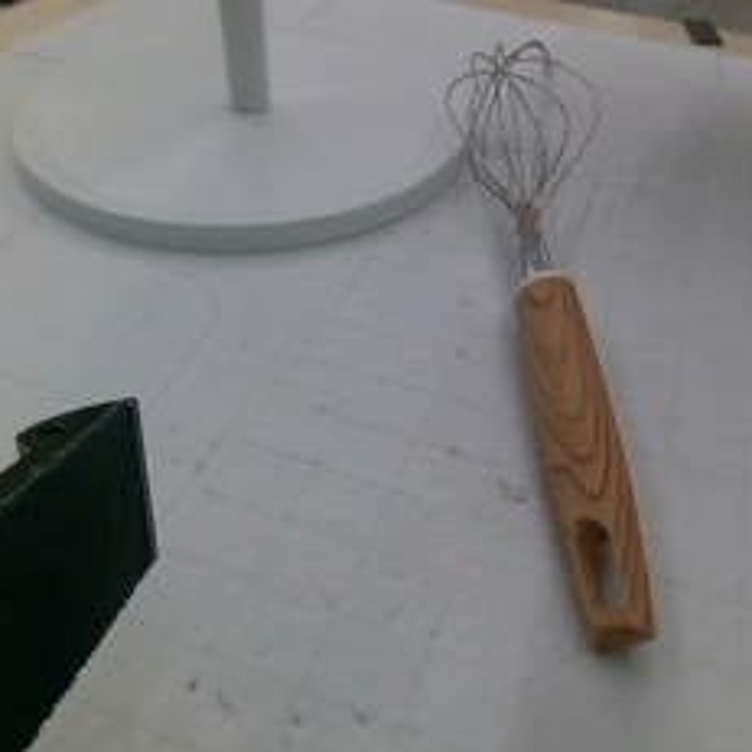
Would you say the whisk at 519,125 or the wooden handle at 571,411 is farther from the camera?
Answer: The whisk sits farther back.
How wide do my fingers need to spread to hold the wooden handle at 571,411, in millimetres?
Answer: Just about 21 mm.
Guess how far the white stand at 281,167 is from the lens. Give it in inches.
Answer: It's about 11.7 in away.
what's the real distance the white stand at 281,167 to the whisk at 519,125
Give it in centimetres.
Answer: Looks like 13.5 cm.
